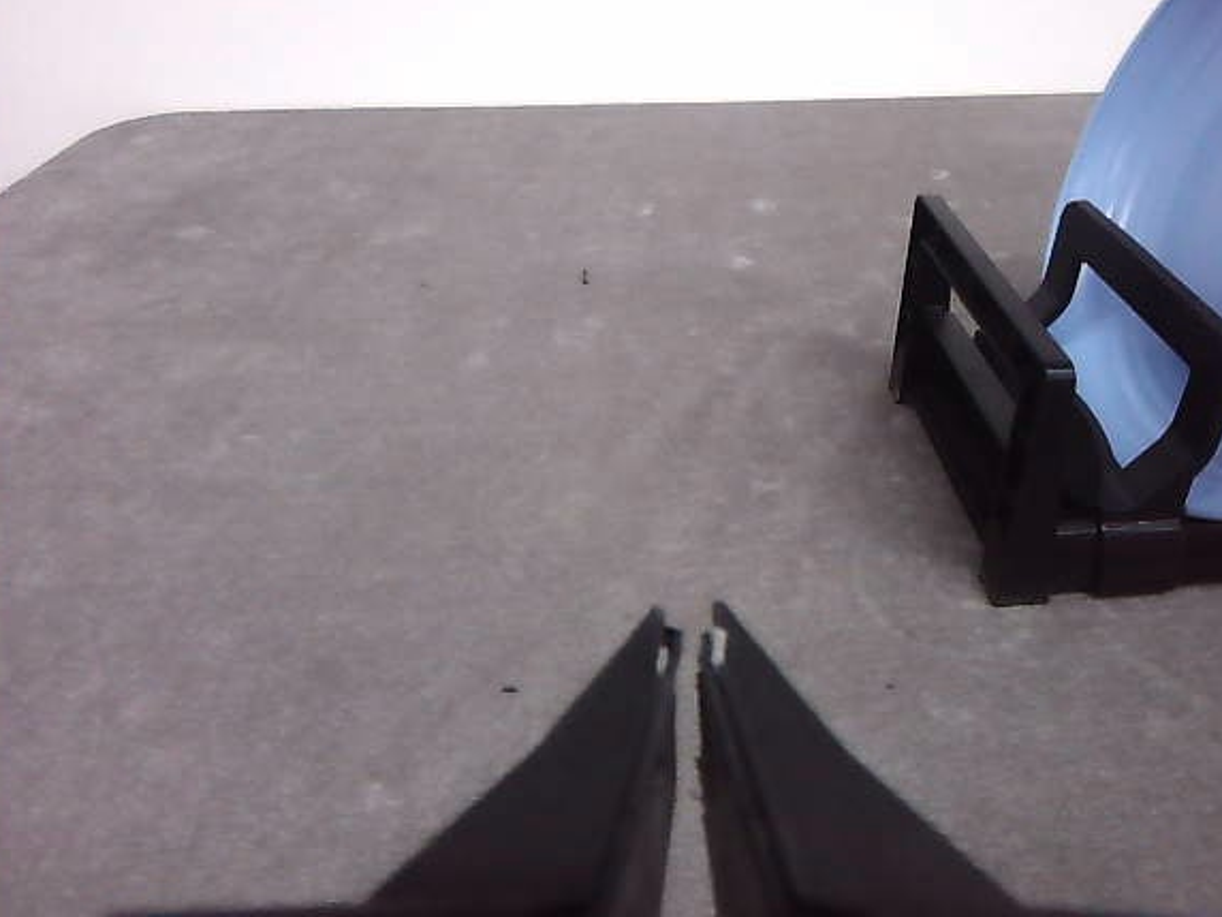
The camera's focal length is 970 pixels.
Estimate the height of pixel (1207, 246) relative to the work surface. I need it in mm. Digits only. 64
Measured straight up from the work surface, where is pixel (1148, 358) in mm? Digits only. 37
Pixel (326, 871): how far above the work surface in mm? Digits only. 0
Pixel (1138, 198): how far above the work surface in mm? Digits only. 69
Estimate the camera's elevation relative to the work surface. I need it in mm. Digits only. 206
